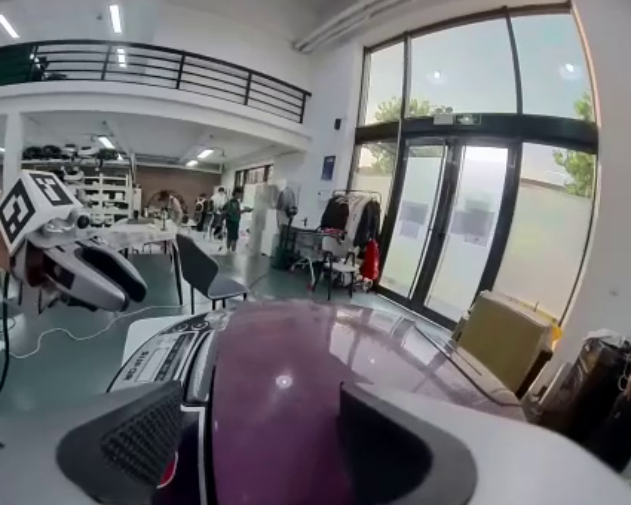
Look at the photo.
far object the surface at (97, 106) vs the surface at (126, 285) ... The surface at (97, 106)
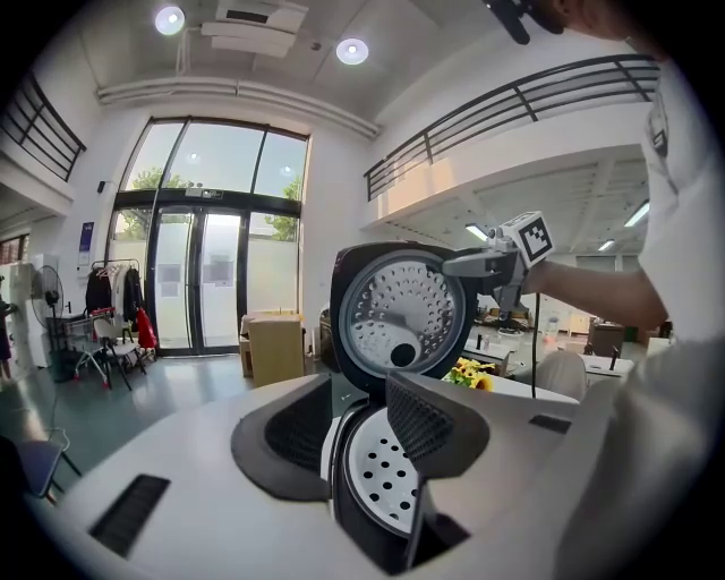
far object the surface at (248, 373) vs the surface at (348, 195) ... The surface at (348, 195)
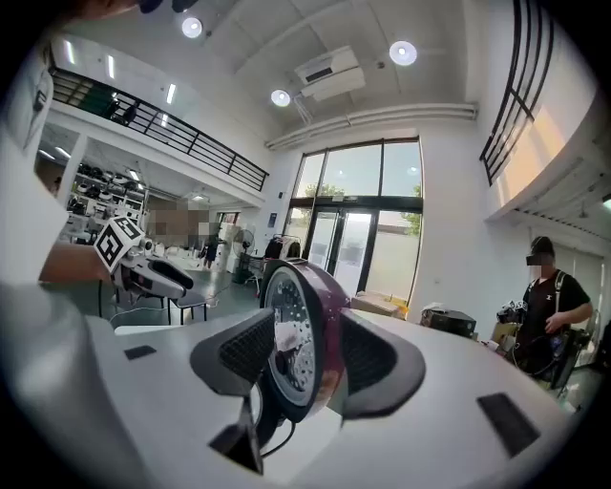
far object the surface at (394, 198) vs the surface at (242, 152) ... The surface at (242, 152)
